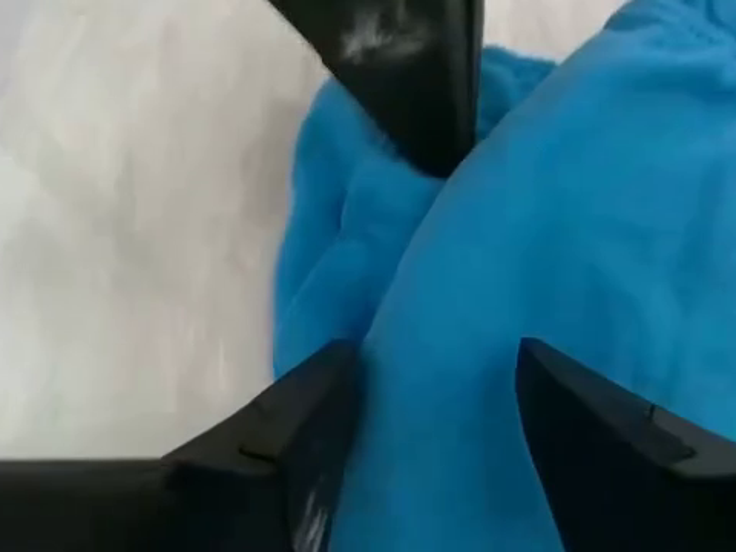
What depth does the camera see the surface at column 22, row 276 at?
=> approximately 14.0 centimeters
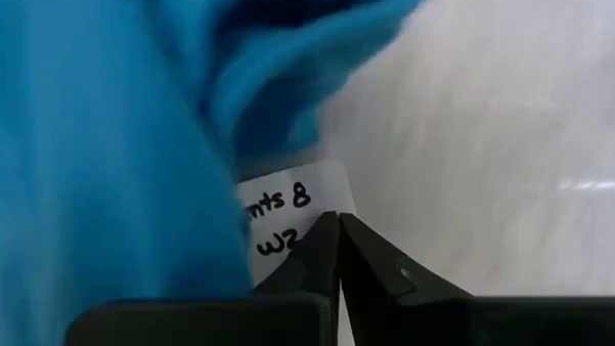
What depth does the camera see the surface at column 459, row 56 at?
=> approximately 10.8 centimeters
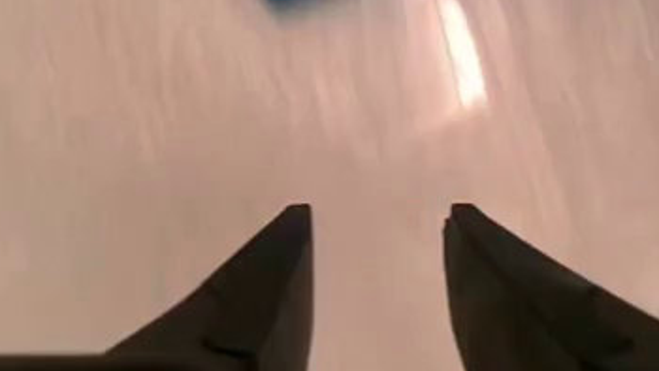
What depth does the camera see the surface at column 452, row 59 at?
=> approximately 25.9 centimeters
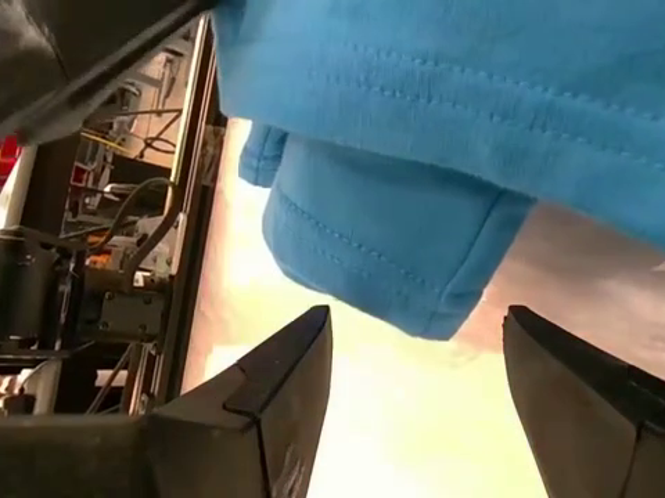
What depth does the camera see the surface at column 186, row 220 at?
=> approximately 37.1 centimeters
